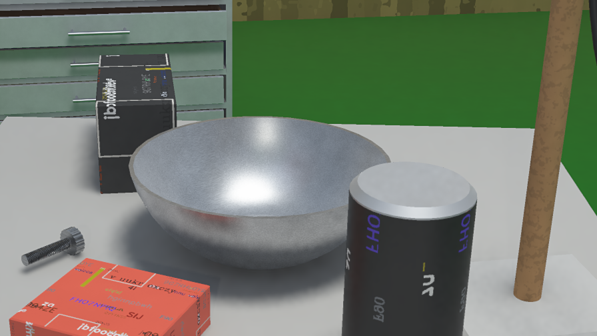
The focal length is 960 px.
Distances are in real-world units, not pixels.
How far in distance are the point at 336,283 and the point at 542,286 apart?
134mm

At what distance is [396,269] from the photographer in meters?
0.481

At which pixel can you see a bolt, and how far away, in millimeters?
[66,243], 662 millimeters

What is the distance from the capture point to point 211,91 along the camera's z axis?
2.648 metres

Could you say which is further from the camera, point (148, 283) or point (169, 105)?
point (169, 105)

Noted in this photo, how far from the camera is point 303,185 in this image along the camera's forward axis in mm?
740

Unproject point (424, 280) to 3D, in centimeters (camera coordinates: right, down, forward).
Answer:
(6.3, 5.6, 48.2)

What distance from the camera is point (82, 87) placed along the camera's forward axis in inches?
100.84

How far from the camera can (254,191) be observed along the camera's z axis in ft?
2.439

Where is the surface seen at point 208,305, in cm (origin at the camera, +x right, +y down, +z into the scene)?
(-5.5, 8.3, 58.3)

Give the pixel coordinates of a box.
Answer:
[130, 112]

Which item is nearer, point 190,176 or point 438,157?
point 190,176

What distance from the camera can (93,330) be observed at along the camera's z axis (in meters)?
0.532

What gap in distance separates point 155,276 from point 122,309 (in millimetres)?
42

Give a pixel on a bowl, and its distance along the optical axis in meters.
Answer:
[253, 185], 0.745 meters

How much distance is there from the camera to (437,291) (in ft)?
1.598

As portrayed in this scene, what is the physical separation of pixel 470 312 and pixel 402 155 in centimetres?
28.9

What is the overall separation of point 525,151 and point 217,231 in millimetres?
378

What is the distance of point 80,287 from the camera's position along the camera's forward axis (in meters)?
0.575
